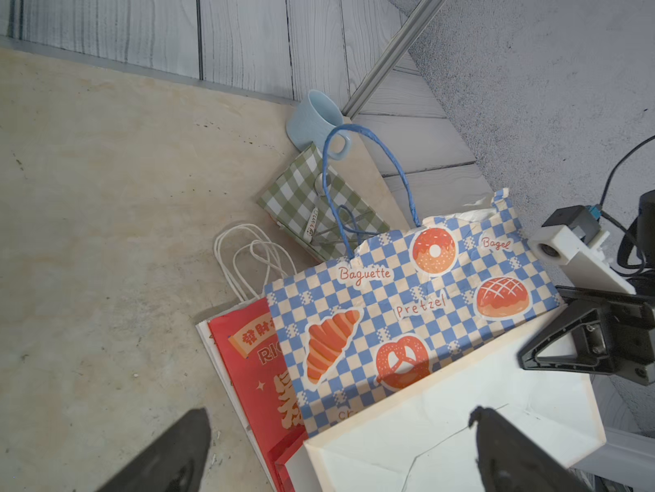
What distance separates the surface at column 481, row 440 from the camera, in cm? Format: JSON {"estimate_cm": 8.3}
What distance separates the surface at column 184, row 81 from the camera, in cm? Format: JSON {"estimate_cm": 47.7}
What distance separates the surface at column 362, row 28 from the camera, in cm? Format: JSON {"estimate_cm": 62.1}
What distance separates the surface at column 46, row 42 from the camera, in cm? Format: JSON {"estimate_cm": 35.4}
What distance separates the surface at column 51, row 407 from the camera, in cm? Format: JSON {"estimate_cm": 23.0}
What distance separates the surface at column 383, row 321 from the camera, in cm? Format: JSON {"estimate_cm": 25.6}
